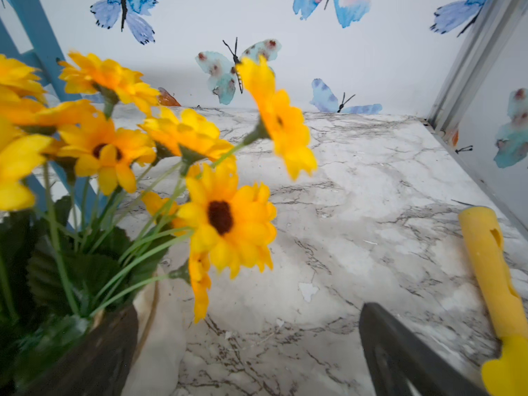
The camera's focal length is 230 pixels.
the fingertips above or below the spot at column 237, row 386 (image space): above
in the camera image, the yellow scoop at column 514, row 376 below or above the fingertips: below
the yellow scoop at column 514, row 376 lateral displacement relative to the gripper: right 16.7 centimeters
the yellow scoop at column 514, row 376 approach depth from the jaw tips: 1.9 centimeters
